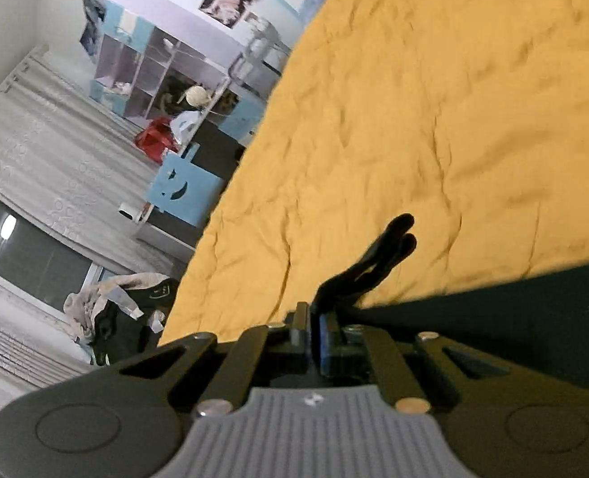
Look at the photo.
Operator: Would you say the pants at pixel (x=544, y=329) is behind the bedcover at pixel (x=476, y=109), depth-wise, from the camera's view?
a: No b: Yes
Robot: a
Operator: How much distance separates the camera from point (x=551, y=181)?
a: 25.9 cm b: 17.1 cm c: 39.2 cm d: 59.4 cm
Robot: a
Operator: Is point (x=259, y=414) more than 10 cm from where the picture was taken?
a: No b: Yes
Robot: a
